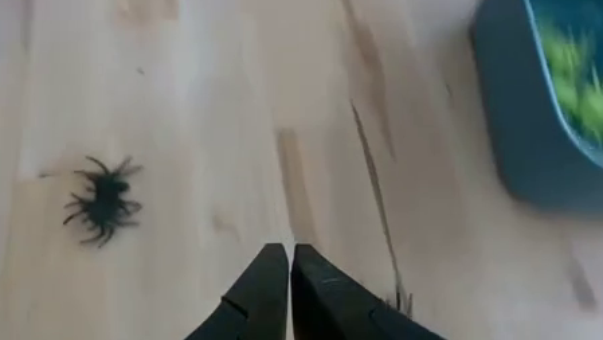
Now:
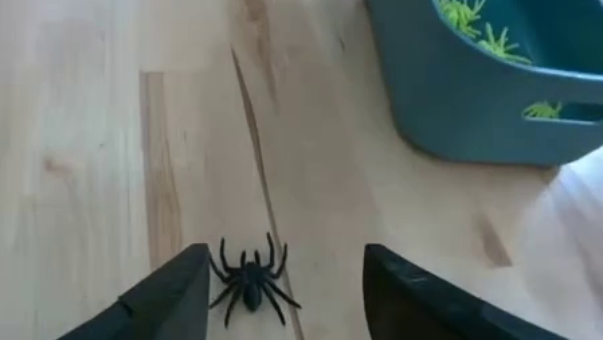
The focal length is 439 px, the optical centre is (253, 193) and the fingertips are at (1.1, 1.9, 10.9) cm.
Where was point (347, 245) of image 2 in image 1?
[455, 295]
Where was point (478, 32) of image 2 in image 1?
[583, 75]
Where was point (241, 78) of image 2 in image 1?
[361, 131]
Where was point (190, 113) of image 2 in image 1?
[321, 171]
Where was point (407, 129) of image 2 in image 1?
[511, 183]
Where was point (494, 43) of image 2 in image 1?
[599, 90]
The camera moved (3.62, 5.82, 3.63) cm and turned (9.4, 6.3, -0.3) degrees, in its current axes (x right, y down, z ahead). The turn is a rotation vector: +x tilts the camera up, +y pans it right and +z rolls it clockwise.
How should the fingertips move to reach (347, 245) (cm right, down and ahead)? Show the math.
Match in image 1: (455, 295)
Lens distortion: small
Without the rotation = (455, 295) rotated by (-9.4, -6.3, 0.3) degrees = (407, 369)
Parallax in y = 369 − 245 = 124 px
Pixels from centre = 369 − 193 = 176 px
Depth = (focal length × move down − pixels from centre × move ahead) ÷ parallax = (439 × 5.82 − 176 × 3.63) ÷ 124 = (2554.98 − 638.88) ÷ 124 = 1916.1 ÷ 124 = 15.5 cm
Right of the camera = (x − centre x) × depth ÷ focal length = (347 − 253) × 15.5 ÷ 439 = 3.3 cm
Down from the camera = (y − centre y) × depth ÷ focal length = (245 − 193) × 15.5 ÷ 439 = 1.8 cm
Offset = (right, down, depth) − fingertips = (3.3, 1.8, 15.5) − (1.1, 1.9, 10.9) = (2.2, -0.1, 4.6) cm
Between the fingers? no
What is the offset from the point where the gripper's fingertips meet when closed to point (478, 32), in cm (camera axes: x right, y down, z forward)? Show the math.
Match in image 1: (583, 75)
Lens distortion: small
Without the rotation = (583, 75) rotated by (-9.4, -6.3, 0.3) degrees = (506, 157)
Parallax in y = 157 − 32 = 125 px
Pixels from centre = 157 − 193 = -36 px
Depth = (focal length × move down − pixels from centre × move ahead) ÷ parallax = (439 × 5.82 − (-36) × 3.63) ÷ 125 = (2554.98 − (-130.68)) ÷ 125 = 2685.66 ÷ 125 = 21.5 cm
Right of the camera = (x − centre x) × depth ÷ focal length = (478 − 253) × 21.5 ÷ 439 = 11.0 cm
Down from the camera = (y − centre y) × depth ÷ focal length = (32 − 193) × 21.5 ÷ 439 = -7.9 cm
Offset = (right, down, depth) − fingertips = (11.0, -7.9, 21.5) − (1.1, 1.9, 10.9) = (9.9, -9.8, 10.6) cm
Between the fingers? no
